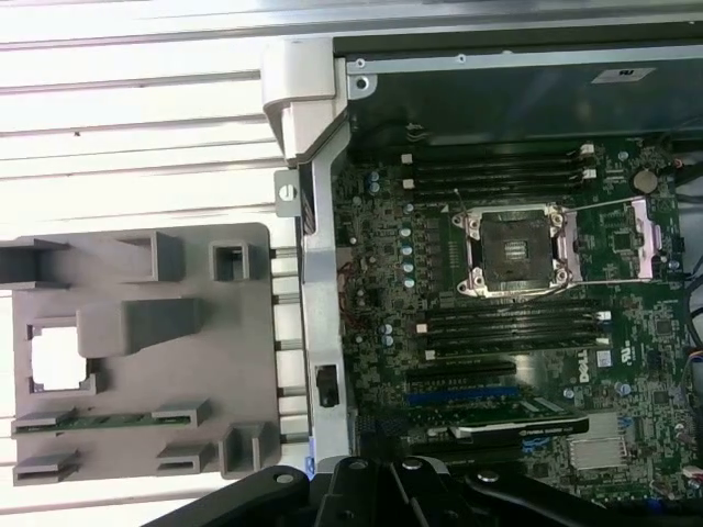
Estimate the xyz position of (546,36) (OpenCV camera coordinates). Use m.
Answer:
(0.098, -0.116, 0.213)

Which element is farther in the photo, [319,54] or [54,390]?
[54,390]

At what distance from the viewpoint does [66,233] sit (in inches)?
14.49

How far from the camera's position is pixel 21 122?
0.377 m

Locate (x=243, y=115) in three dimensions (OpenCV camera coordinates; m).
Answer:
(-0.093, -0.135, 0.380)

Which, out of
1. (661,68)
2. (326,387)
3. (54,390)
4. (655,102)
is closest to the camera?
(326,387)

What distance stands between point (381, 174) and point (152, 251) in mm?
191

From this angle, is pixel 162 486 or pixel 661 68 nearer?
pixel 661 68

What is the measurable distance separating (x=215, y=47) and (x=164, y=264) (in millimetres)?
198

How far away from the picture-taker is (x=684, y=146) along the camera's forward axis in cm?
38.4

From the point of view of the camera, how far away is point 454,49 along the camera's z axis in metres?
0.213

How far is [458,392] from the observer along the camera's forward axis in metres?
0.353

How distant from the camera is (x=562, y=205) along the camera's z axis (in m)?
0.362

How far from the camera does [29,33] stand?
0.380 metres

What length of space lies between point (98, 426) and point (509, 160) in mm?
398

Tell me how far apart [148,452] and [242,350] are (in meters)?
0.116

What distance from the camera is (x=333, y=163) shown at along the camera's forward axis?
0.228 m

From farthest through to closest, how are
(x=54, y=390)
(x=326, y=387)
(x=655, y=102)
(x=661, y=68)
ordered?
(x=54, y=390), (x=655, y=102), (x=661, y=68), (x=326, y=387)

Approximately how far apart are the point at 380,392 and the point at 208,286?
16.9 cm

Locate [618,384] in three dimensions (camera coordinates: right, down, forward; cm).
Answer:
(22.4, 9.6, 35.8)

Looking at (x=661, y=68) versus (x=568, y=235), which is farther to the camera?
(x=568, y=235)

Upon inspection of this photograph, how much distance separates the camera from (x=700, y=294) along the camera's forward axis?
37.4 centimetres

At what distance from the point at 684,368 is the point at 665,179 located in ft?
0.517
